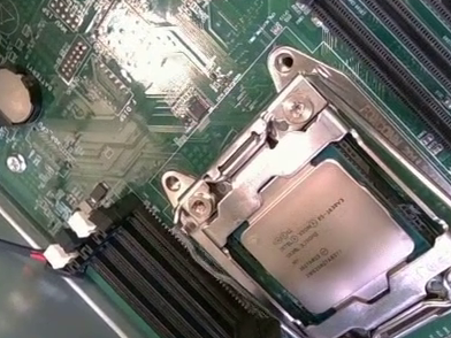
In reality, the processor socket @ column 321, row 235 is 4.3 cm wide.
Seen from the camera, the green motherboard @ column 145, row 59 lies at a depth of 15.0 cm.
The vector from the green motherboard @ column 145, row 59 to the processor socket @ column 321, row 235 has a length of 8.1 cm.
